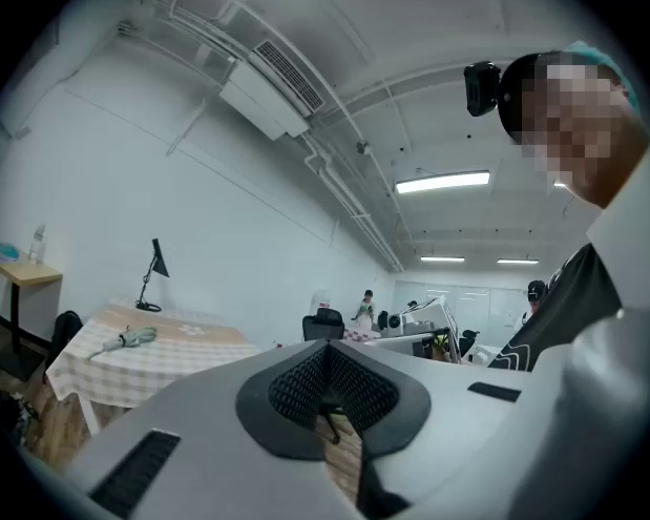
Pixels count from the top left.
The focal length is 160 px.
Compute the depth of the point at (x=285, y=254) in camera coordinates. Use metres. 2.1
Depth order question: does the point at (x=185, y=247) come after the point at (x=425, y=164) going away from the camera? No.
How far from the camera would you say the point at (x=446, y=248) is? Use metres. 4.1
Between the point at (x=398, y=242) and the point at (x=338, y=295), which is further from where the shot was taken? point at (x=398, y=242)
Guess how far the point at (x=456, y=248) is from the lens. Use metres. 4.0
Measure how far the point at (x=456, y=248) and the point at (x=285, y=254) are from each other. Use metres. 4.9
